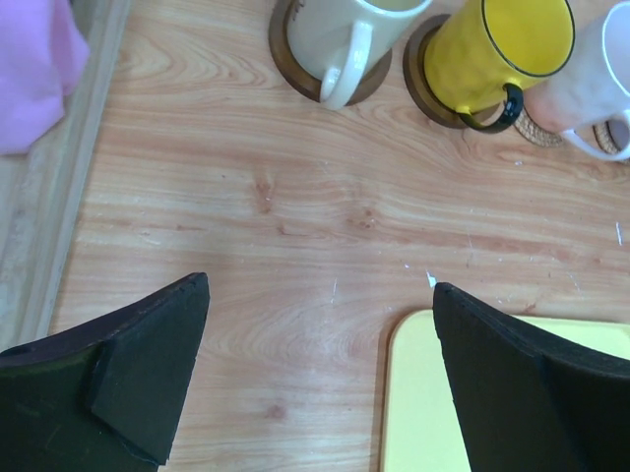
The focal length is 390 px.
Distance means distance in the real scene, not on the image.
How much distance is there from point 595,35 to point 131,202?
1.272ft

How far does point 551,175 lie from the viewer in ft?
1.321

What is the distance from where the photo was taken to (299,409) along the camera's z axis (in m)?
0.299

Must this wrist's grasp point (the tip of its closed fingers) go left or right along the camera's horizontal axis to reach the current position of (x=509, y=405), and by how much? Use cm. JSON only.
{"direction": "right", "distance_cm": 4.4}

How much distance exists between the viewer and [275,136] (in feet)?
1.024

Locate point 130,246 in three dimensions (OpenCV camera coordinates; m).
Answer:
(-0.135, 0.005, 0.272)

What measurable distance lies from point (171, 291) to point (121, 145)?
20.1cm

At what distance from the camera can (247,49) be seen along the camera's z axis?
1.019ft

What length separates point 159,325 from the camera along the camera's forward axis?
10.6cm

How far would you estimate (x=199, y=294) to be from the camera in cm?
13.8

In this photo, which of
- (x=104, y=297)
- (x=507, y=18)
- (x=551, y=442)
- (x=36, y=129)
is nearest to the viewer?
(x=551, y=442)

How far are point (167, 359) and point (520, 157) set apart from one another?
39.3 centimetres

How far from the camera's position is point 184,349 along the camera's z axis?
0.125 m

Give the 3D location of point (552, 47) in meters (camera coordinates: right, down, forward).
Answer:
(0.186, -0.154, 0.304)

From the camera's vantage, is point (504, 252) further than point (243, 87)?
Yes

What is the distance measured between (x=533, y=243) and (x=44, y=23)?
0.415 meters

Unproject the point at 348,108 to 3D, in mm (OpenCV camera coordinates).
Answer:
(24, -115, 336)

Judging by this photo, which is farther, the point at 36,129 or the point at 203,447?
the point at 203,447

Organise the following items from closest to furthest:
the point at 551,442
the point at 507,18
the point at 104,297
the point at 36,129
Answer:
the point at 551,442, the point at 36,129, the point at 104,297, the point at 507,18

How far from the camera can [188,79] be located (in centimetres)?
29.4

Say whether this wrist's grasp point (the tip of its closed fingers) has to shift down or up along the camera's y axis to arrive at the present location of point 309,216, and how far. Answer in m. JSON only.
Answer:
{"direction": "up", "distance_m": 0.037}

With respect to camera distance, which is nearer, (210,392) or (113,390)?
(113,390)

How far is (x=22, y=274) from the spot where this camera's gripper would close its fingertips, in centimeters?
17.3

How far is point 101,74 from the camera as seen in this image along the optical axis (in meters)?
0.255

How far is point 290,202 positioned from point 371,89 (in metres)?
0.124

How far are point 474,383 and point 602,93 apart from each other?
32.9 centimetres

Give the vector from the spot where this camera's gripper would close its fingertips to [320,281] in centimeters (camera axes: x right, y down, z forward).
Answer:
(0.0, 1.6, 16.4)
